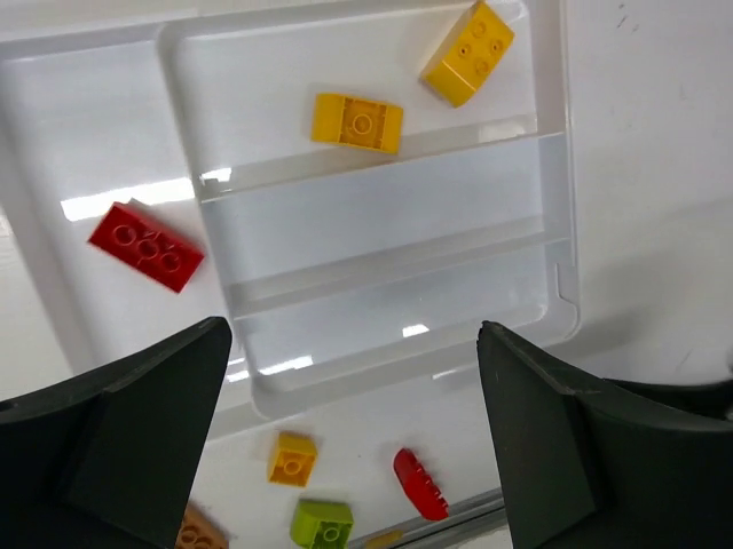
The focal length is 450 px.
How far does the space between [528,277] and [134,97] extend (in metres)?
0.33

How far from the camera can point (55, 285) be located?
0.985 ft

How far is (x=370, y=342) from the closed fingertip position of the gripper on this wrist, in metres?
0.22

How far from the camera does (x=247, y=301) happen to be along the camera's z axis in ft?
1.09

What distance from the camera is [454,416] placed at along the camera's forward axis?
408mm

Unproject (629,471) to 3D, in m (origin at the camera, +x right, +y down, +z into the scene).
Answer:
(0.036, 0.027, 0.061)

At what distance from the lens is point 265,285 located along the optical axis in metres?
0.33

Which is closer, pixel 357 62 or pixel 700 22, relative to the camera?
pixel 357 62

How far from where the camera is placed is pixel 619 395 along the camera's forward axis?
0.09 meters

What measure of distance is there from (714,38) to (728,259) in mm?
207

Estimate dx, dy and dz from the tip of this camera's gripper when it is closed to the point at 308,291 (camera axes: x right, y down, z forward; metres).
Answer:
(-0.038, -0.007, 0.194)

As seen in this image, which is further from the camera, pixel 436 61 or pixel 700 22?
pixel 700 22

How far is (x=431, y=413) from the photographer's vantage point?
401 mm

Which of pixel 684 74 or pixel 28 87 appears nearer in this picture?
pixel 28 87

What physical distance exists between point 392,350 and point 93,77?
283mm

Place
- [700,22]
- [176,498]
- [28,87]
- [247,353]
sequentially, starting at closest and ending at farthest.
[176,498], [28,87], [247,353], [700,22]

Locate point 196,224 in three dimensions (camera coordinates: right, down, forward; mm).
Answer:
(-119, -38, 313)

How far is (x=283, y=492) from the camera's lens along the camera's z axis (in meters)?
0.38

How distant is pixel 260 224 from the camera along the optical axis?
0.32m

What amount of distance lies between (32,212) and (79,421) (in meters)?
0.28

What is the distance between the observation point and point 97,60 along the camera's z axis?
10.86 inches

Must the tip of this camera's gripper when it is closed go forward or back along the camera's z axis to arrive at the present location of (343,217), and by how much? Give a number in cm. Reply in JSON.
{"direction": "forward", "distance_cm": 18.6}

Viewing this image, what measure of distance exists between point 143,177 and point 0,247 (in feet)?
0.33

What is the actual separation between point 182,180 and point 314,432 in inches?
8.84

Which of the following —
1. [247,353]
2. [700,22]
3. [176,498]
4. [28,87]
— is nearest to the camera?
[176,498]

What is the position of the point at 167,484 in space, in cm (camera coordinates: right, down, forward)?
(-4.7, 4.9, 10.6)

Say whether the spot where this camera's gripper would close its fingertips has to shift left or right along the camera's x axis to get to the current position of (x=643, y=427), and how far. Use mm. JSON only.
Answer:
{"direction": "right", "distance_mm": 45}
